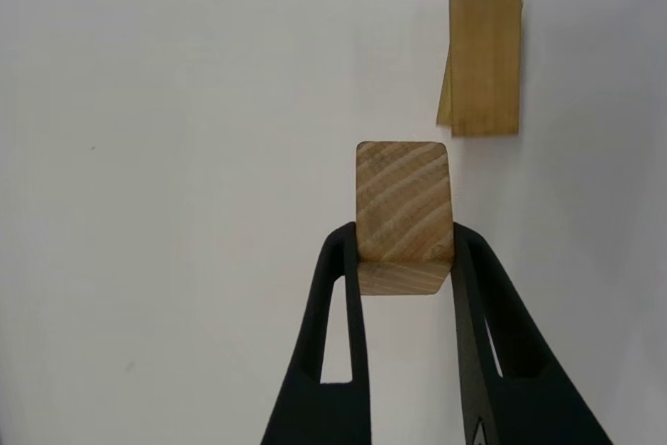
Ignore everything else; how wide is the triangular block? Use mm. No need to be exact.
24mm
